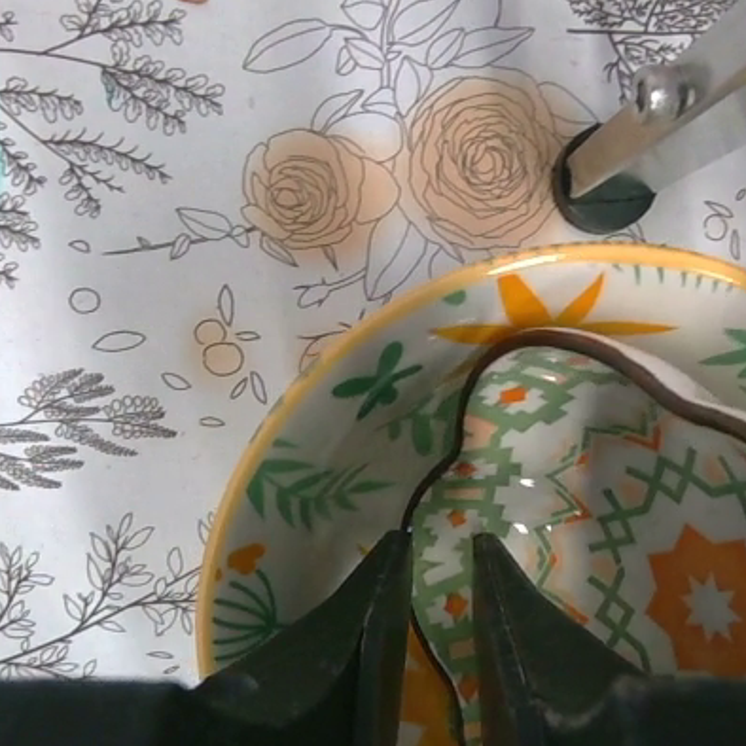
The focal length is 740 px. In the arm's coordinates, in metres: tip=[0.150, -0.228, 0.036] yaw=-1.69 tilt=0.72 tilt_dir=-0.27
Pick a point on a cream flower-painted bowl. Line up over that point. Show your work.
Cream flower-painted bowl: at (328, 476)
Going straight down, the gripper lands at: (429, 532)
Gap right in the image: about -0.020 m
Gap up in the image: about 0.019 m
Image right, in the arm's axes = (cos(yaw), sin(yaw)) = (cos(-1.69), sin(-1.69)) = (-0.119, -0.993)
Image up, in the arm's axes = (-sin(yaw), cos(yaw)) = (0.993, -0.119)
Move = gap right * image right + gap up * image up = -0.020 * (-0.119, -0.993) + 0.019 * (0.993, -0.119) = (0.021, 0.018) m
Goal = tip + move = (0.150, -0.228) + (0.021, 0.018) = (0.171, -0.210) m
Distance to move = sqrt(0.021^2 + 0.018^2) = 0.028 m
Lined up before the move (within 0.02 m)? 0.028 >= 0.02, so no
